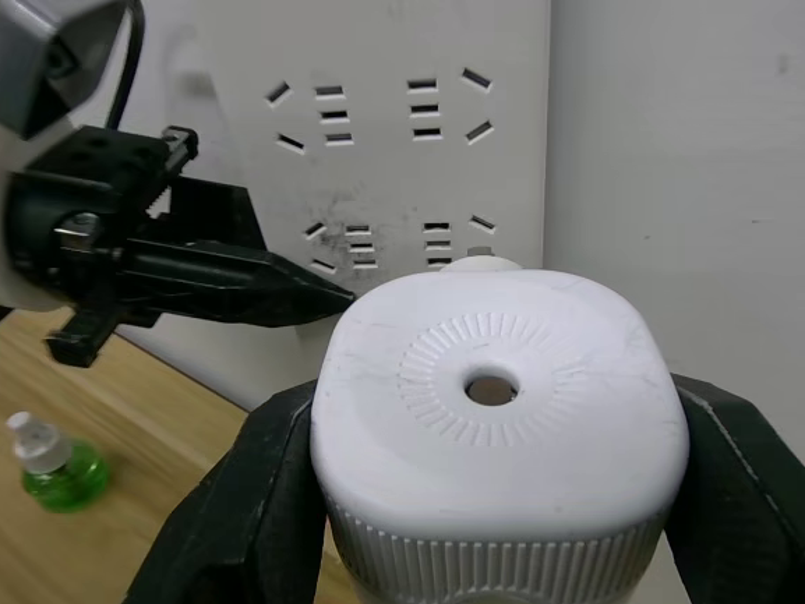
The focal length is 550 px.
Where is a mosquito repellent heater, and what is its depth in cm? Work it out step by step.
Position in the image: (498, 434)
Edges: (328, 514), (682, 407)
Size in pixels = √((682 − 328)² + (514 − 407)²) = 370 px
Real size ≈ 5.2 cm
Depth = focal length × real size / size in pixels = 550 × 5.2 / 370 = 7.7 cm
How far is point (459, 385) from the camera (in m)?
0.08
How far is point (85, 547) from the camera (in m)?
0.37
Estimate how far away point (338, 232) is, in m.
0.17
